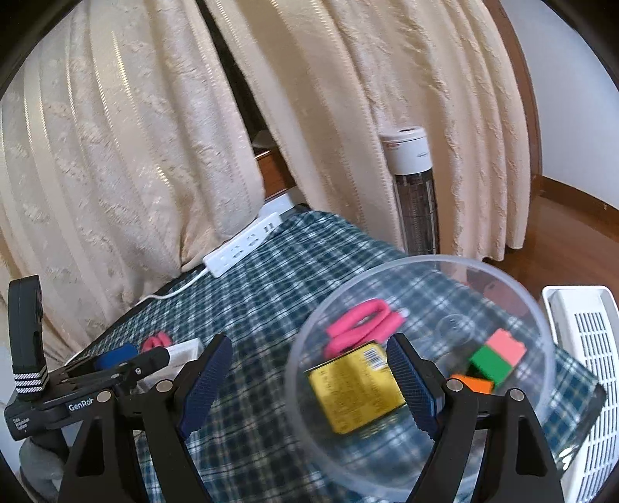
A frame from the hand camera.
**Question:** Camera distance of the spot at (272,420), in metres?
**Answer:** 0.187 metres

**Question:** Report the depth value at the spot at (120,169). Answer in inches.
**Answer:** 12.7 inches

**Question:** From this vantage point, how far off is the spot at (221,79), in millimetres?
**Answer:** 313 millimetres

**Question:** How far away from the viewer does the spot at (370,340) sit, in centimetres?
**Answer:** 20.6 centimetres

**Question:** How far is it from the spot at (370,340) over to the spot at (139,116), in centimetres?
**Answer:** 58.2 centimetres

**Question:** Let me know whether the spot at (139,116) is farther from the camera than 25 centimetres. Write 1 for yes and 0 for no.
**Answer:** 1

